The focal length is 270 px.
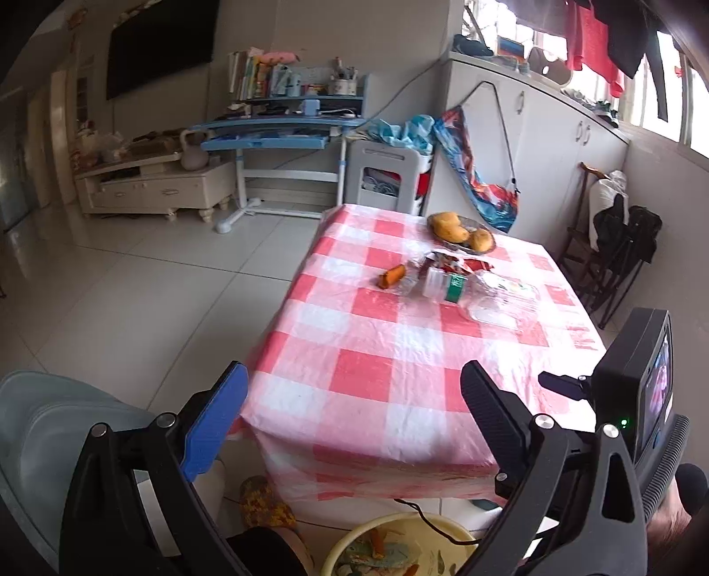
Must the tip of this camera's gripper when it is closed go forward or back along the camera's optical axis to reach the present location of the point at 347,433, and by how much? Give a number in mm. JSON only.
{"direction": "forward", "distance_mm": 78}

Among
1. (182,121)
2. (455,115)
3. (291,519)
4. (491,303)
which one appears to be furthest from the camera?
(182,121)

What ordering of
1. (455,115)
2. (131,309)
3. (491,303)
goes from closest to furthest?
(491,303), (131,309), (455,115)

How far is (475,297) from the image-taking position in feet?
1.037

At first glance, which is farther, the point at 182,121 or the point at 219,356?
the point at 182,121

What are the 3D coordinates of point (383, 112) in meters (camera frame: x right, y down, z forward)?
(0.167, -0.956, 1.259)

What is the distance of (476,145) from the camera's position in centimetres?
108.4

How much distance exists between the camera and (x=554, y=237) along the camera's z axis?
1.305 meters

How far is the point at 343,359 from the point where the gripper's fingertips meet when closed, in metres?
0.147

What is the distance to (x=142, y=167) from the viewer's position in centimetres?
121.5

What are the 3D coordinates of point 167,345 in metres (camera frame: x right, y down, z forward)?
(-0.612, 0.190, 0.738)

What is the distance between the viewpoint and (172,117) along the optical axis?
131.0cm

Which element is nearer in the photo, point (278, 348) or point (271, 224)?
point (278, 348)

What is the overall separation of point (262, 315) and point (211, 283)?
0.302 m

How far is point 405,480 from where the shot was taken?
0.228 metres

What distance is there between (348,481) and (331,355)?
0.167 m

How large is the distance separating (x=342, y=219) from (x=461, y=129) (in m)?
0.950

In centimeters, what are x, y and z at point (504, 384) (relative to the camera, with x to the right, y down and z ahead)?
(17.0, 10.7, 25.8)

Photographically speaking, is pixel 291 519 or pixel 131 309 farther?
pixel 131 309

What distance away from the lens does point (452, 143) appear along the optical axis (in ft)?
3.514

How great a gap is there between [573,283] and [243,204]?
6.433ft

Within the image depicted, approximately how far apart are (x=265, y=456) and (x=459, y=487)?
8.62 inches

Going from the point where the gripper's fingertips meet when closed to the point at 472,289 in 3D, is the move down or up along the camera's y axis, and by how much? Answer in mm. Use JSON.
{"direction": "up", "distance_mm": 33}

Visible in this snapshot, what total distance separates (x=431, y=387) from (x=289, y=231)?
4.112 feet

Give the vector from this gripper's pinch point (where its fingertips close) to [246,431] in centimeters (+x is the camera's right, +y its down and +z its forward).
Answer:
(-9.8, 9.6, 8.1)

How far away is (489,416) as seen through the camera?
0.082 meters

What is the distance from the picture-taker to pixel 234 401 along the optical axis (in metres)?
0.095
